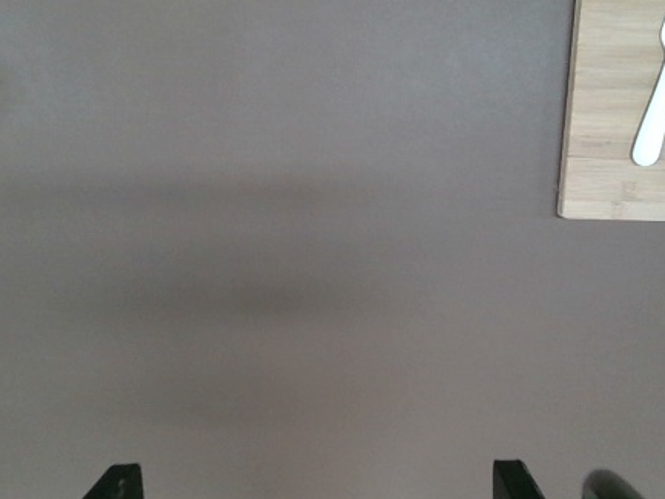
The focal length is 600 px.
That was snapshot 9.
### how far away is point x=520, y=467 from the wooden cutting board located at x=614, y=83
0.451 m

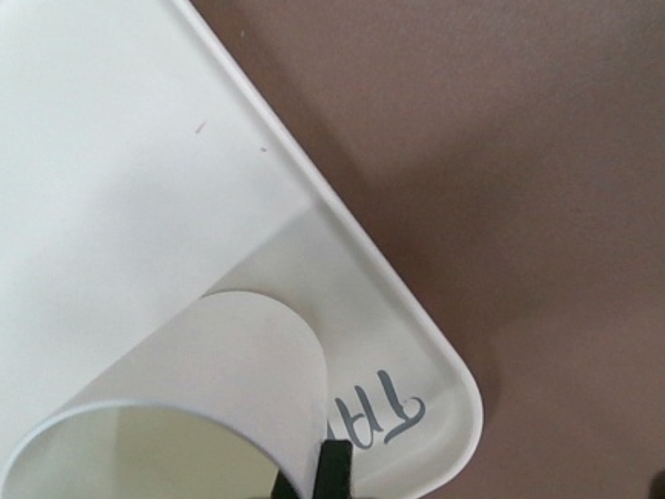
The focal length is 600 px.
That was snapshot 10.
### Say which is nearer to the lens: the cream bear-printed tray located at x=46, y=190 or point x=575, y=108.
point x=575, y=108

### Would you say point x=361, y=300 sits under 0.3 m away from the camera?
yes

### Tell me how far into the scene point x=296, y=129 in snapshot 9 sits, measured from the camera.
0.537 m

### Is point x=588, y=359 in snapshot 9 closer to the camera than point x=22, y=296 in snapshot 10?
no

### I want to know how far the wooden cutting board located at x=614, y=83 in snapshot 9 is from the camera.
0.496 m

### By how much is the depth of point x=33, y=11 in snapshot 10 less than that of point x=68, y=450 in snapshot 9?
0.437 m

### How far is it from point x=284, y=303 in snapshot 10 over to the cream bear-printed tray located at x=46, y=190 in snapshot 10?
0.089 m

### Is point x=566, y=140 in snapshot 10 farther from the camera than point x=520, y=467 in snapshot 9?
yes

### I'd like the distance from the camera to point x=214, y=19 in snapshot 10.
0.183 m

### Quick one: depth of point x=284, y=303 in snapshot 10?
0.202 m

